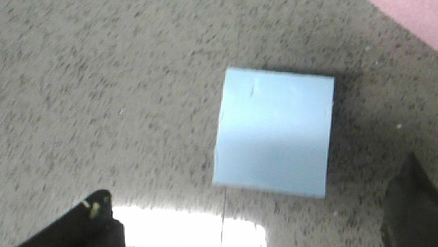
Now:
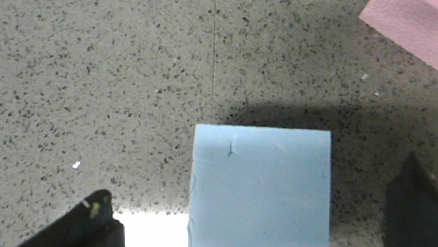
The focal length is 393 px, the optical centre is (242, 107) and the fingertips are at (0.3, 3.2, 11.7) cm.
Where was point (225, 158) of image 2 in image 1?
[248, 97]
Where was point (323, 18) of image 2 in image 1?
out of view
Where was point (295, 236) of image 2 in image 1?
[301, 160]
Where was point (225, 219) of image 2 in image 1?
[245, 145]
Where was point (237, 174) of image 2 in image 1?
[256, 110]
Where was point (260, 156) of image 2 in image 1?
[276, 96]
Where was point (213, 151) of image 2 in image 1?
[238, 91]
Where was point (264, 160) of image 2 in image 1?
[279, 100]
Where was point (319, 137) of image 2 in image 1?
[325, 83]
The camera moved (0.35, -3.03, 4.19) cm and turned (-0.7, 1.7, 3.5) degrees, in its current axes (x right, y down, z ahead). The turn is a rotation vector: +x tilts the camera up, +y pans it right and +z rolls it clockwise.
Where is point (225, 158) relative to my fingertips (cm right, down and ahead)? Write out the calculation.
Match in image 1: (248, 97)
Lens distortion: small
Without the rotation = (248, 97) rotated by (0.7, -1.7, -3.5) degrees = (236, 92)
Disparity in y = 92 - 158 = -66 px
Pixels from centre = 92 - 107 = -15 px
Depth = (focal length * move down - pixels from centre * move ahead) / disparity = (393 * (-3.03) - (-15) * 4.19) / (-66) = (-1190.79 - (-62.85)) / (-66) = -1127.94 / (-66) = 17.1 cm
Right of the camera = (x - centre x) * depth / focal length = (225 - 242) * 17.1 / 393 = -0.7 cm
Down from the camera = (y - centre y) * depth / focal length = (158 - 107) * 17.1 / 393 = 2.2 cm
Offset = (right, down, depth) - fingertips = (-0.7, 2.2, 17.1) - (0.3, 3.2, 11.7) = (-1.0, -1.0, 5.4) cm
Between the fingers? no
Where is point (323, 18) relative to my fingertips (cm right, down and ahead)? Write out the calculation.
Match in image 1: out of view, so can't triangulate
Depth by eye ≈ 23.2 cm
Right of the camera = (x - centre x) * depth / focal length = (323 - 242) * 23.2 / 393 = 4.8 cm
Down from the camera = (y - centre y) * depth / focal length = (18 - 107) * 23.2 / 393 = -5.3 cm
Offset = (right, down, depth) - fingertips = (4.8, -5.3, 23.2) - (0.3, 3.2, 11.7) = (4.5, -8.5, 11.5) cm
Between the fingers? no
